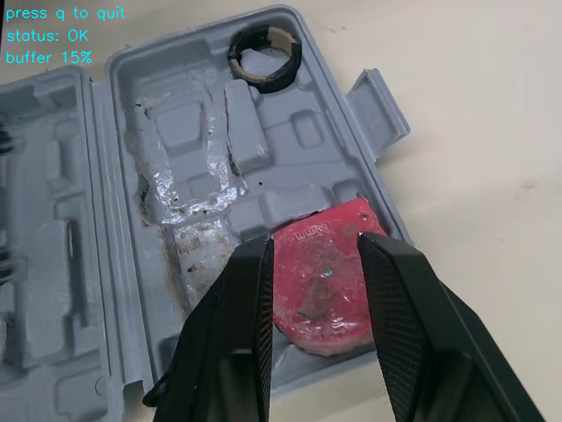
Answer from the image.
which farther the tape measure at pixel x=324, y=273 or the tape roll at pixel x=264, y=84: The tape roll
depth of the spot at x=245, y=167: 177 mm
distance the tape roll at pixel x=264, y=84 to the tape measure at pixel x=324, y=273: 113 mm
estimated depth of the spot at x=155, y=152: 191 mm
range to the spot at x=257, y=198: 169 mm
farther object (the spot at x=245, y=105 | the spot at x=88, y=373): The spot at x=245, y=105
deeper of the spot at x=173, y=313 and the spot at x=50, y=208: The spot at x=50, y=208
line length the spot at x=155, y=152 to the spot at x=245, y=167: 55 mm
